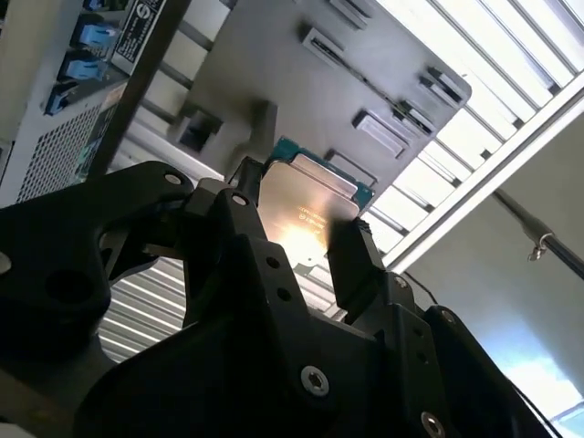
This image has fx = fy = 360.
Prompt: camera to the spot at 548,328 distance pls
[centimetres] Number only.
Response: 171.2

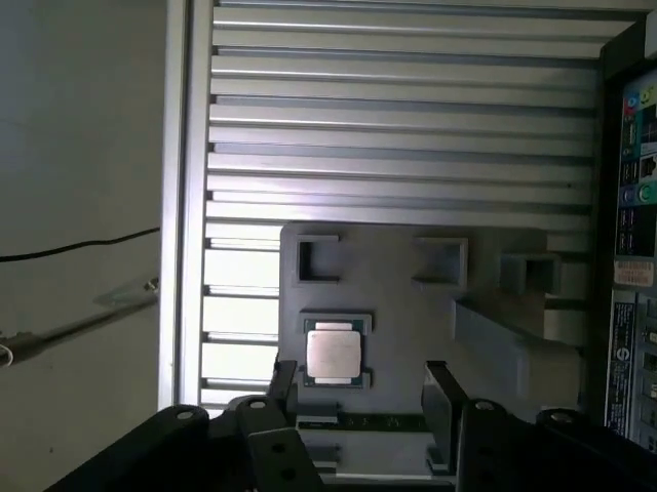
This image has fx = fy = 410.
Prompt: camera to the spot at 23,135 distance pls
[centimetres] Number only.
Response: 116.6

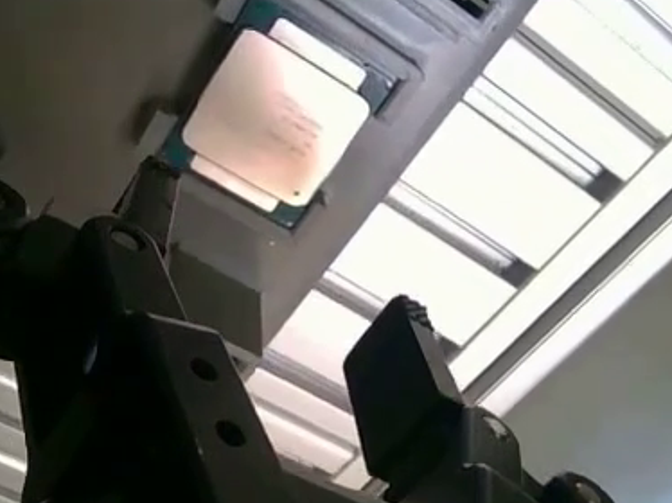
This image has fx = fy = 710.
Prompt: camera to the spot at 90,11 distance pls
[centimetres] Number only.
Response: 19.2

